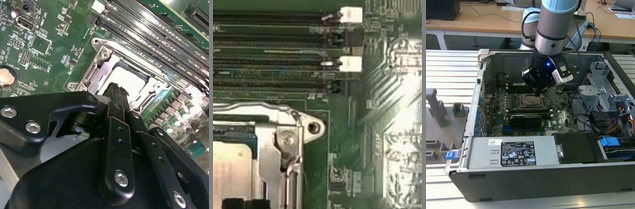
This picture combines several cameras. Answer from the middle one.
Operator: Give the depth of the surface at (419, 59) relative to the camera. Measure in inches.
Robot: 8.3 in
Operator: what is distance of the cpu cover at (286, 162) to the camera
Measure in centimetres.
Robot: 19.7 cm
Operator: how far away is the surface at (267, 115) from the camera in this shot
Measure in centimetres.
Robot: 19.8 cm
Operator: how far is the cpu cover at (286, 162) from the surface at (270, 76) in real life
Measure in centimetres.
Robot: 3.9 cm
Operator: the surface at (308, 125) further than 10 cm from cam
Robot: yes
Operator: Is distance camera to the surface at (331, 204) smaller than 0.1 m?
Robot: no
